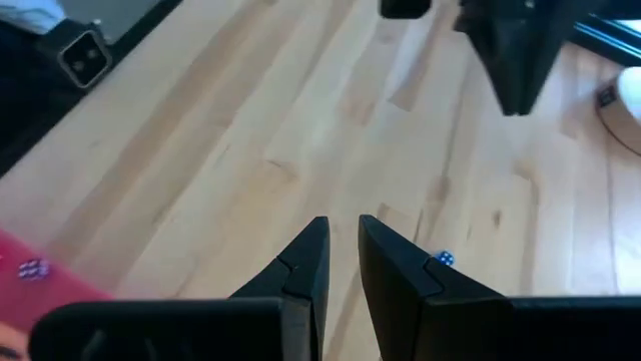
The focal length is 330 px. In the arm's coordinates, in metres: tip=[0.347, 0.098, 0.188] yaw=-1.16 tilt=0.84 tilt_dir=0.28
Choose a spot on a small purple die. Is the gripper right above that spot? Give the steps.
Small purple die: at (34, 269)
Where the gripper would land: (300, 302)
Offset right in the picture ≈ -0.212 m
Offset up in the picture ≈ 0.019 m
Picture right, in the arm's axes = (cos(yaw), sin(yaw)) = (cos(-1.16), sin(-1.16)) = (0.399, -0.917)
Picture up, in the arm's axes = (-sin(yaw), cos(yaw)) = (0.917, 0.399)
Move = offset right · picture right + offset up · picture up = -0.212 · (0.399, -0.917) + 0.019 · (0.917, 0.399) = (-0.067, 0.202) m
Target = tip + move = (0.347, 0.098) + (-0.067, 0.202) = (0.280, 0.300) m
Distance to move = √((-0.067)² + 0.202²) = 0.213 m
Lined up (within 0.02 m)? 0.213 ≥ 0.02, so no
